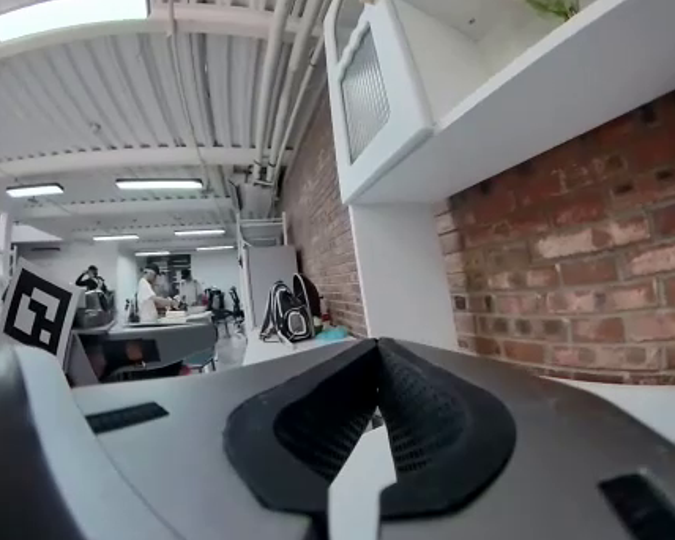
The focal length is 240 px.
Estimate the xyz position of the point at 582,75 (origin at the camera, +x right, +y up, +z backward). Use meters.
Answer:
(0.239, 0.183, -0.107)

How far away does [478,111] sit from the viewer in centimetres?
19.1

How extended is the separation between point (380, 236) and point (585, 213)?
421mm

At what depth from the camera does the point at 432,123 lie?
236mm

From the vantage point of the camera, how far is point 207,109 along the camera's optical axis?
2.045 meters

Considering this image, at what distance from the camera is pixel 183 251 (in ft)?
13.106

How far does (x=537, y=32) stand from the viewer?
20.1 centimetres

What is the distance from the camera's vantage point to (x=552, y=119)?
0.191 m

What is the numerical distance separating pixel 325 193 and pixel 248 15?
54.45 inches

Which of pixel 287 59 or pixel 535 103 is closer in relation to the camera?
pixel 535 103

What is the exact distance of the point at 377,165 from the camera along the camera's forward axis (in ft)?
1.133

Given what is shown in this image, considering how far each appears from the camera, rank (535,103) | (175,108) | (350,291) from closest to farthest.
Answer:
(535,103) < (350,291) < (175,108)

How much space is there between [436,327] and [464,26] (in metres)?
0.697

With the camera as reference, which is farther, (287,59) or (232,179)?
(232,179)

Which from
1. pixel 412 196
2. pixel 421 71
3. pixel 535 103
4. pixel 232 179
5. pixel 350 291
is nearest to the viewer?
pixel 535 103

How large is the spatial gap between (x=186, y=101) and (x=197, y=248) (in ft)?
8.690

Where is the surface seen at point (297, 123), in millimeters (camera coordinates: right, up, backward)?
(-432, 1379, -2031)

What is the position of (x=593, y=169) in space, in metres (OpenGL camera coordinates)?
(0.444, 0.154, -0.245)

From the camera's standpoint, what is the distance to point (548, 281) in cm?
37.9

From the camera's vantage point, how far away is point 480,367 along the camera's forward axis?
0.261ft

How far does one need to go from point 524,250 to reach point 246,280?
2.398 m

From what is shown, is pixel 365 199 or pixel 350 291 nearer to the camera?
pixel 365 199

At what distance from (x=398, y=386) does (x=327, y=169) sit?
1640 millimetres
